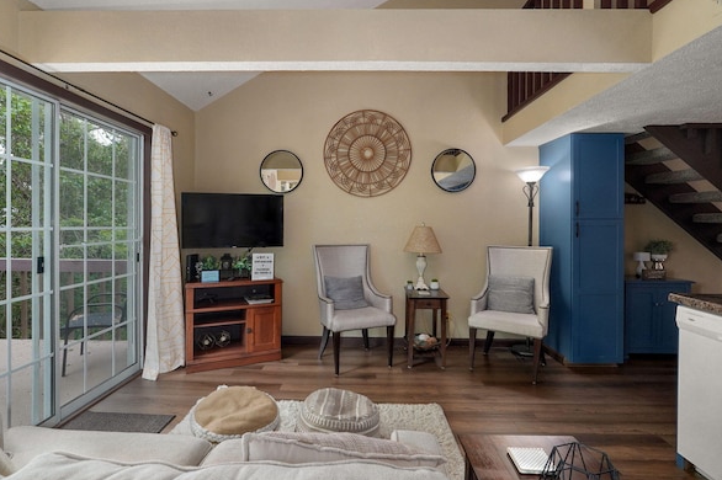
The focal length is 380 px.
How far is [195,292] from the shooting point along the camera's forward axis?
3566 mm

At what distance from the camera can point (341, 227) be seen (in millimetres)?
4082

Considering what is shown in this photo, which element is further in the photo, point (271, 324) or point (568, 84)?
point (271, 324)

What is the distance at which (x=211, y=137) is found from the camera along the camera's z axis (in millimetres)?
4080

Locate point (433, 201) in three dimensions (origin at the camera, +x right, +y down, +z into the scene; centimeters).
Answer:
(77, -42, 409)

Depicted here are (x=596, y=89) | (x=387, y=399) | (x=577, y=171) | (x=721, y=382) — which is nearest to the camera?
(x=721, y=382)

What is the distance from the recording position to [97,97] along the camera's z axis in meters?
2.64

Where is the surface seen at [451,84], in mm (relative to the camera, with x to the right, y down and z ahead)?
(967, -1667, 4053)

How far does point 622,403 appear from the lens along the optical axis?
9.32ft

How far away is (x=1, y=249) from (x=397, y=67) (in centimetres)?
240

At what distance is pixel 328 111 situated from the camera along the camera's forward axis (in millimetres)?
4053

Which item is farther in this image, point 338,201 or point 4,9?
point 338,201

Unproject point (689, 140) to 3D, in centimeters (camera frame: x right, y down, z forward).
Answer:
(264, -80, 307)

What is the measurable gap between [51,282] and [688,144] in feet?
15.5

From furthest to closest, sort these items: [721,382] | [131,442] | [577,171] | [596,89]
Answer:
[577,171]
[596,89]
[721,382]
[131,442]

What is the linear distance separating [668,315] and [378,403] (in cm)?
299

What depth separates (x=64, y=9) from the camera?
7.01 feet

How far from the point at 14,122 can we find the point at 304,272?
8.58 feet

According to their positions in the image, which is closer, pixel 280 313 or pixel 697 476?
pixel 697 476

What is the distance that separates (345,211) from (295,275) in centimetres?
88

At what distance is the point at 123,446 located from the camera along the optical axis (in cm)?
125

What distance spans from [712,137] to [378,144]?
111 inches

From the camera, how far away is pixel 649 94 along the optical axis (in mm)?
2433
